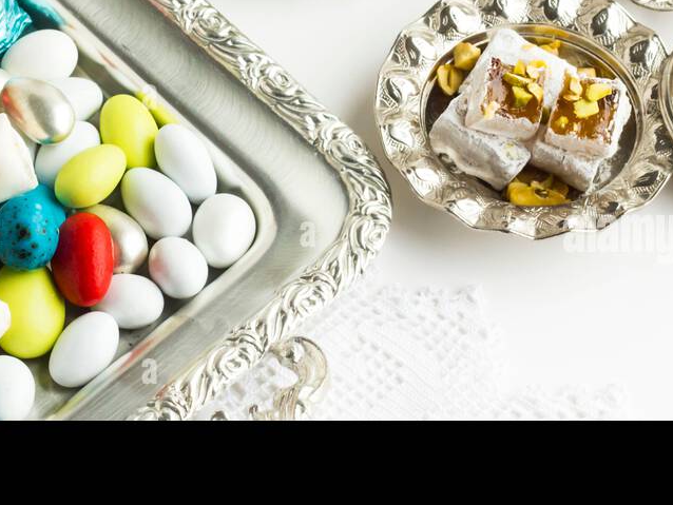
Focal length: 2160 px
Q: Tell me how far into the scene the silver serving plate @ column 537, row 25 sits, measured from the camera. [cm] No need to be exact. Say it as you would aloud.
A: eighty-two centimetres
